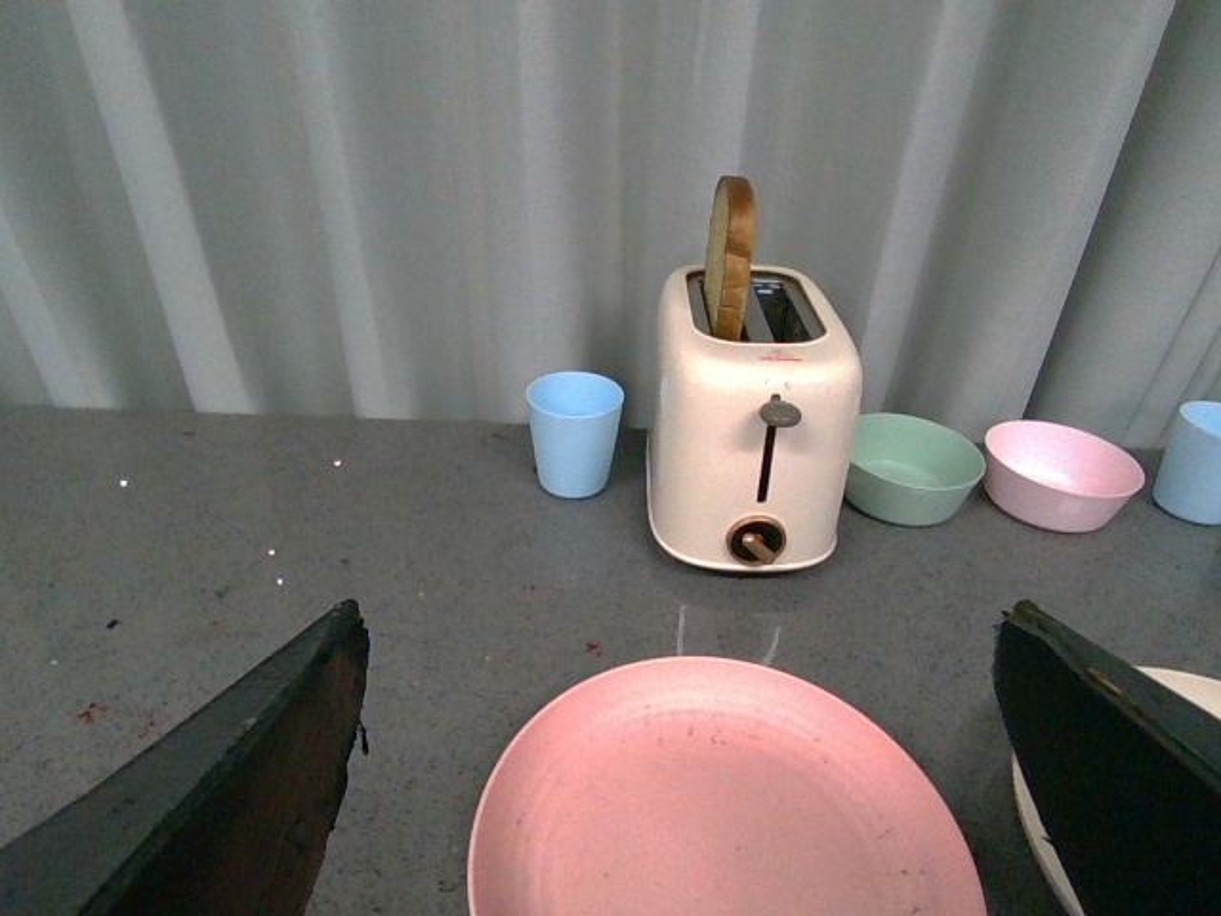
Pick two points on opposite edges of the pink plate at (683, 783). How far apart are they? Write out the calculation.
True size ≈ 22.4 cm
Edges: (485, 786), (931, 786)
Apparent size = 931 − 485 = 446 px
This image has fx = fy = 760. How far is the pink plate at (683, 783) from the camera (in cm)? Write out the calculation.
Depth = focal length × true size / apparent size = 760 × 22.4 / 446 = 38.2 cm
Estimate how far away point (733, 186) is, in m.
0.521
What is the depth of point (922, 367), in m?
0.720
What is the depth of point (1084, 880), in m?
0.083
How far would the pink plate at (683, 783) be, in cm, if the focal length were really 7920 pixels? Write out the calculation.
Depth = focal length × true size / apparent size = 7920 × 22.4 / 446 = 397.8 cm
